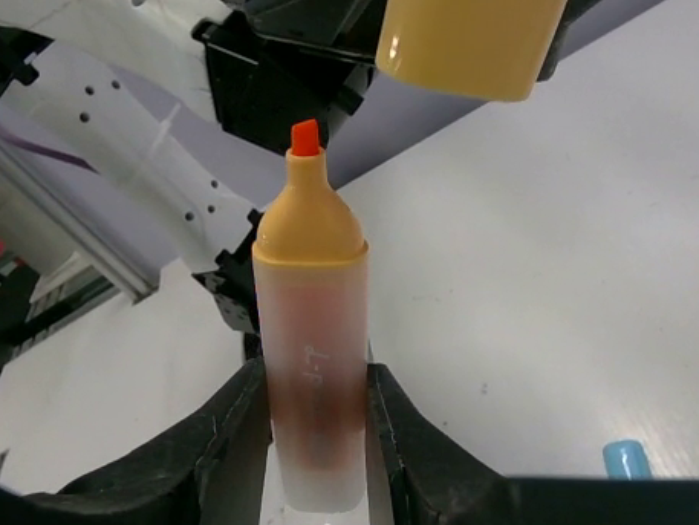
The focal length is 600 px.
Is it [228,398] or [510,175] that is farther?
[510,175]

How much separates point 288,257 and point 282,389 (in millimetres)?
35

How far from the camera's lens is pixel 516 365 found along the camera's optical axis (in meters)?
0.46

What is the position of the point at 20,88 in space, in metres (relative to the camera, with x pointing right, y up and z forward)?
(-0.219, 0.116, 0.401)

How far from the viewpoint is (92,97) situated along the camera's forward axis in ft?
1.39

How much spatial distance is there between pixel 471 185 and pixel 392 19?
1.867ft

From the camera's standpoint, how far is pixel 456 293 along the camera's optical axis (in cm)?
54.9

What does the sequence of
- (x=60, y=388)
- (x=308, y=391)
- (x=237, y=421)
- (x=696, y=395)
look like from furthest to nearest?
(x=60, y=388), (x=696, y=395), (x=308, y=391), (x=237, y=421)

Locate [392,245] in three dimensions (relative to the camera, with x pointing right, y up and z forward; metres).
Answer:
(0.046, 0.017, 0.647)

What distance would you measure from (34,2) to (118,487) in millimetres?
337

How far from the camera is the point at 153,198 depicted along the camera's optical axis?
0.46m

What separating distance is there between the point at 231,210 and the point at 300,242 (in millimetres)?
383

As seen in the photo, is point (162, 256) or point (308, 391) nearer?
point (308, 391)

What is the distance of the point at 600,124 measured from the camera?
608 mm

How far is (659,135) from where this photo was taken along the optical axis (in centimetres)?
55.4

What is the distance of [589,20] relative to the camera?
2.438ft

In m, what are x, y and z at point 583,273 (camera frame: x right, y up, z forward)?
(0.191, -0.009, 0.491)

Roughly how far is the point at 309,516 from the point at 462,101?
54.9cm

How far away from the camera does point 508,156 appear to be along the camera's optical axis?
2.129 ft

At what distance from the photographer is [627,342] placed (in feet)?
1.40

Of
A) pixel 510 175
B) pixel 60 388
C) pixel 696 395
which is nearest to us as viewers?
pixel 696 395

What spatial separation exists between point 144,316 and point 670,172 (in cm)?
65.4

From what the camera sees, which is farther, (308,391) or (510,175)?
(510,175)
